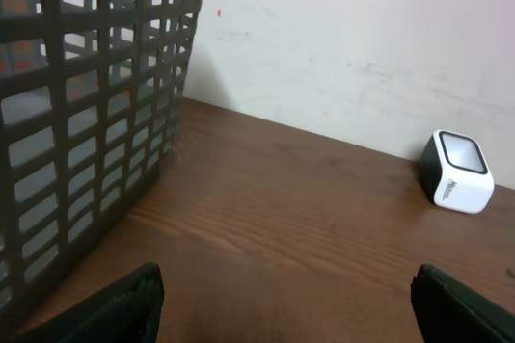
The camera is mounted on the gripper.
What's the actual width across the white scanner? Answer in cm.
Approximately 12.1 cm
